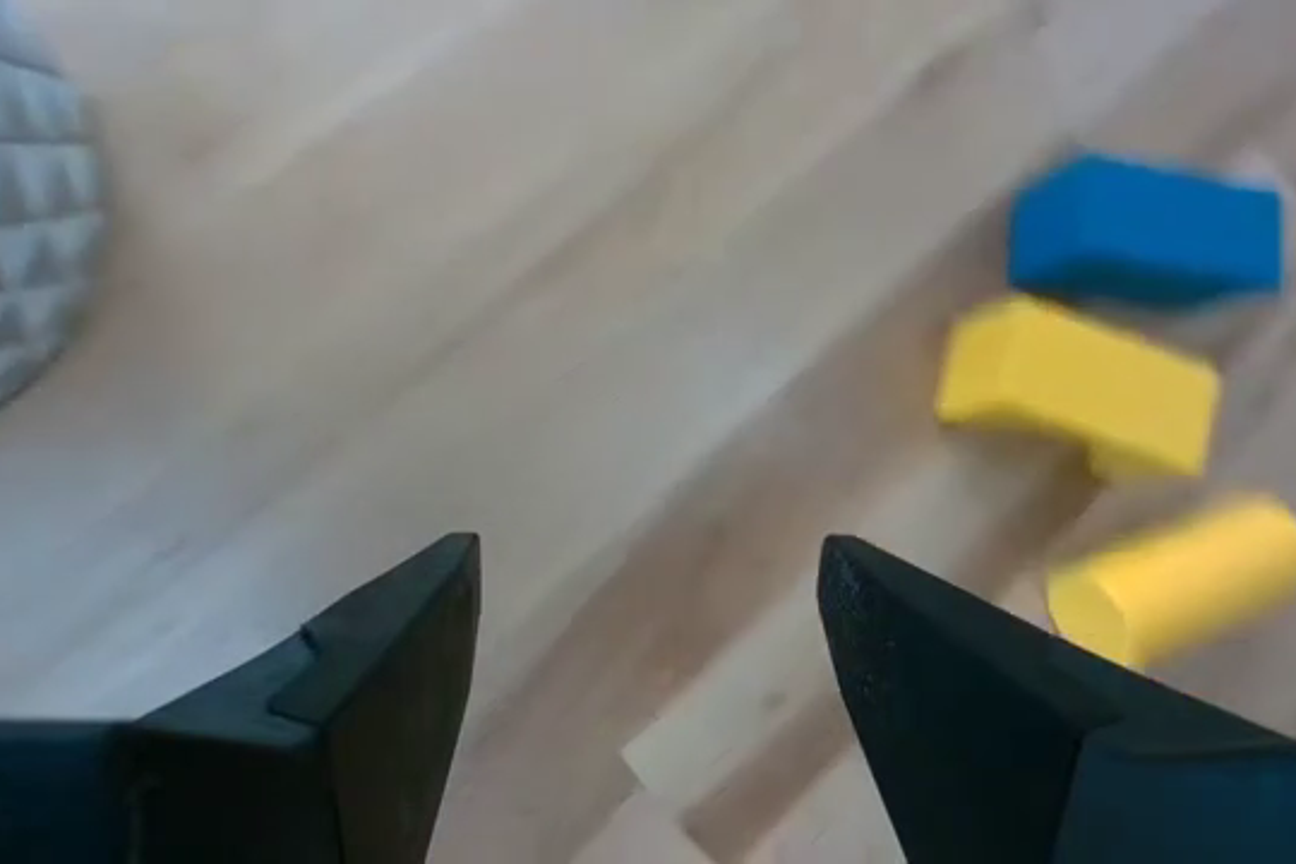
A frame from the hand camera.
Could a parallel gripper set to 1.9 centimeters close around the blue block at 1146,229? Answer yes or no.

no

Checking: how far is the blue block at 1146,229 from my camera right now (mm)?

Looks like 205 millimeters.

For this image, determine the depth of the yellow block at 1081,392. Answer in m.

0.199 meters, roughly.

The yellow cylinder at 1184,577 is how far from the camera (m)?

Estimated at 0.201 meters.

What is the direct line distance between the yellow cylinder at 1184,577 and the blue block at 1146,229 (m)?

They're about 0.092 meters apart.

